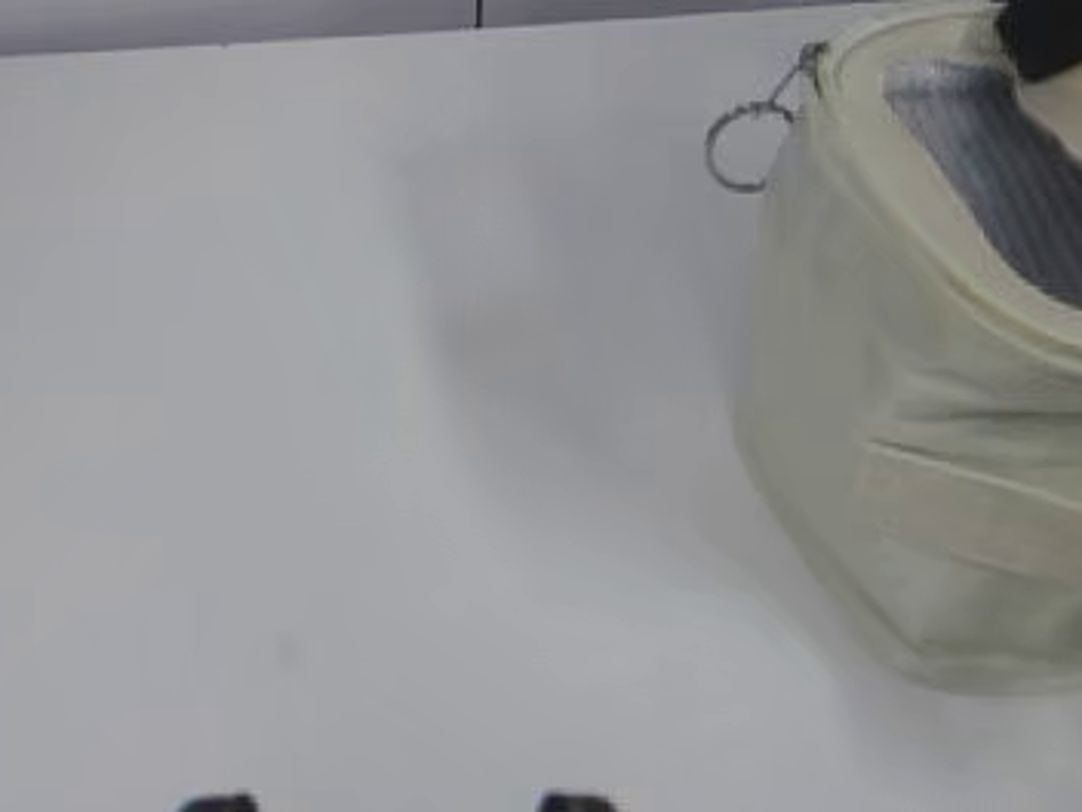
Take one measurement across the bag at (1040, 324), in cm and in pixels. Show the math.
Actual span ≈ 17.3 cm
Edges: (1040, 84), (1040, 687)
Span in pixels = 687 - 84 = 603 px
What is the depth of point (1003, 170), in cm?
40.4
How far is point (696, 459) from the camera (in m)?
0.52
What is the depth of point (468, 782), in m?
0.43
